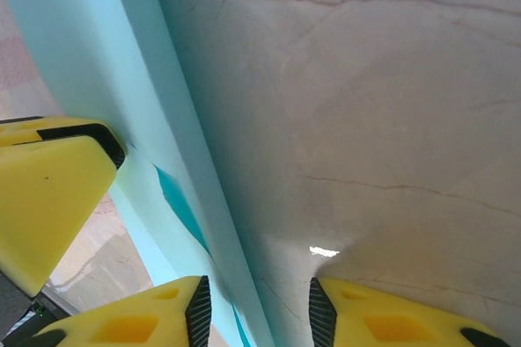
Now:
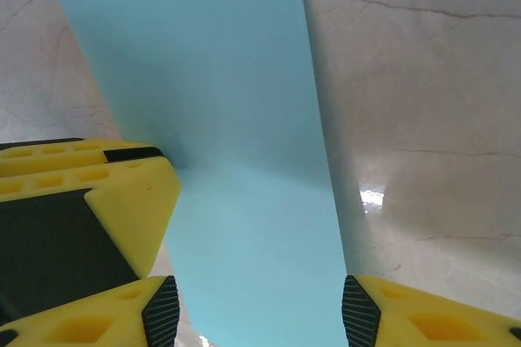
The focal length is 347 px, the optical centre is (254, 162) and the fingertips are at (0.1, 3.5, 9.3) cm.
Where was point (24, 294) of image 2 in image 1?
out of view
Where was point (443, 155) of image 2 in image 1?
[349, 184]
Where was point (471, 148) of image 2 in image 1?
[378, 176]
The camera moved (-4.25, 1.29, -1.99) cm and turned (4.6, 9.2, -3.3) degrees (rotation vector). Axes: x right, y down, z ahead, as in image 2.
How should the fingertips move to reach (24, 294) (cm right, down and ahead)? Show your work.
In image 1: out of view, so can't triangulate
Estimated depth ≈ 9.2 cm
Right of the camera = (x − centre x) × depth ÷ focal length = (24 − 254) × 9.2 ÷ 347 = -6.1 cm
Down from the camera = (y − centre y) × depth ÷ focal length = (294 − 162) × 9.2 ÷ 347 = 3.5 cm
Offset = (right, down, depth) − fingertips = (-6.1, 3.5, 9.2) − (0.1, 3.5, 9.3) = (-6.2, 0.0, -0.1) cm
Would closing now pinch that exact spot? no
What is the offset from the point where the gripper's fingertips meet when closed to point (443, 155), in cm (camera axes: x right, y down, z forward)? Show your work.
In image 1: (349, 184)
Lens distortion: small
Without the rotation = (349, 184) rotated by (-4.6, -9.2, 3.3) degrees = (290, 215)
Parallax in x = 290 − 443 = -153 px
Pixels from centre = 290 − 254 = 36 px
Depth = (focal length × move right − pixels from centre × move ahead) ÷ parallax = (347 × (-4.25) − 36 × (-1.99)) ÷ (-153) = (-1474.75 − (-71.64)) ÷ (-153) = -1403.11 ÷ (-153) = 9.2 cm
Right of the camera = (x − centre x) × depth ÷ focal length = (443 − 254) × 9.2 ÷ 347 = 5.0 cm
Down from the camera = (y − centre y) × depth ÷ focal length = (155 − 162) × 9.2 ÷ 347 = -0.2 cm
Offset = (right, down, depth) − fingertips = (5.0, -0.2, 9.2) − (0.1, 3.5, 9.3) = (4.9, -3.7, -0.1) cm
Would closing now pinch that exact spot? no
